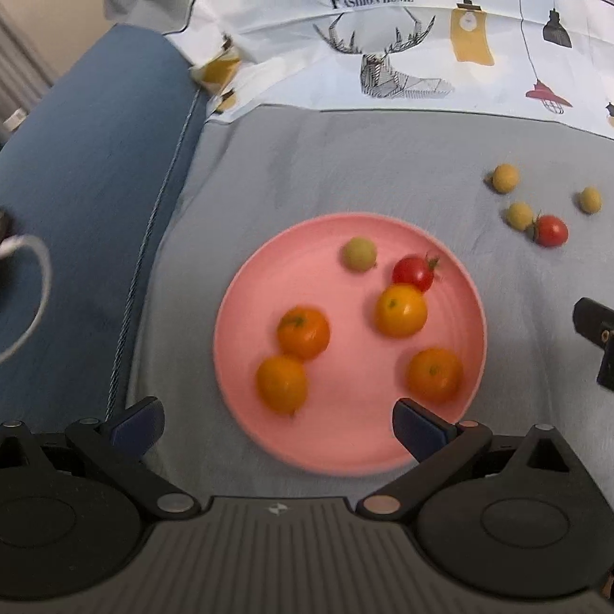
far object the printed white cloth vs the blue cushion: printed white cloth
the pale green fruit est. width (inches): 1.1
distance the printed white cloth @ [432, 52] to the pink plate @ [337, 444] (inches): 20.4
